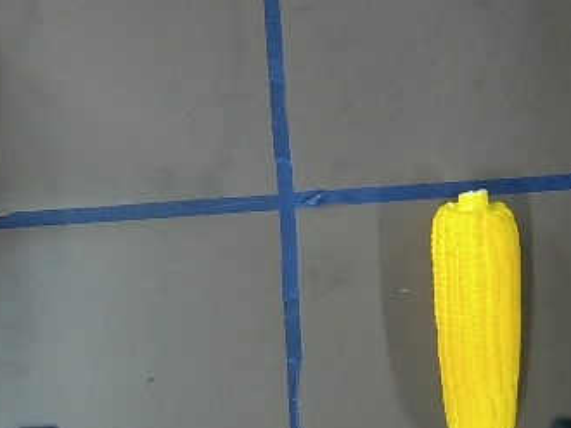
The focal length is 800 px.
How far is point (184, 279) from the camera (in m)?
0.508
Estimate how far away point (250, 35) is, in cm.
49.5
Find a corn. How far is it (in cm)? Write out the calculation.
Pixel: (476, 257)
Edges: (438, 345), (519, 341)
Size in pixels = sqrt((519 - 438)^2 + (345 - 341)^2) = 81 px
Real size: about 4.7 cm
Distance = focal length * real size / size in pixels = 800 * 4.7 / 81 = 46.4 cm
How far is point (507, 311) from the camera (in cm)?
46.8
